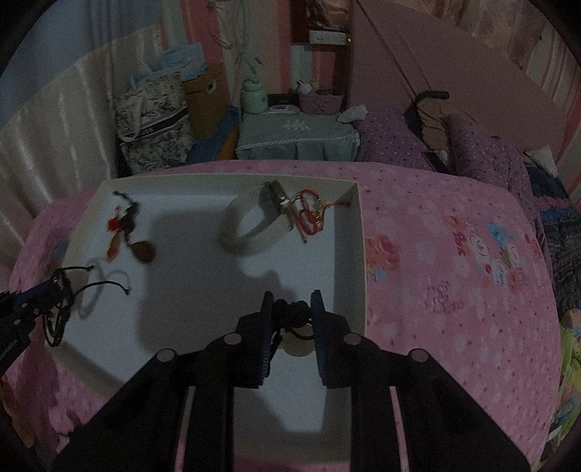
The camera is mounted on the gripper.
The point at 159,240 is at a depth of 213 millimeters.
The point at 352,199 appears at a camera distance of 220 millimeters.
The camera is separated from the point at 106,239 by 215 millimeters.
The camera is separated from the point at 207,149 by 744 millimeters.
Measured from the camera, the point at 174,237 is 214 millimeters away.
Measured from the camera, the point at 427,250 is 193 millimeters away.
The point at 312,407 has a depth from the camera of 139 millimeters.
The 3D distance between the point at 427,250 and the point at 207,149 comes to 788 millimeters.
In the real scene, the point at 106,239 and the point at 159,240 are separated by 93 millimeters, point to point.
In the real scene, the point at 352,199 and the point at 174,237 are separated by 190 millimeters, point to point.
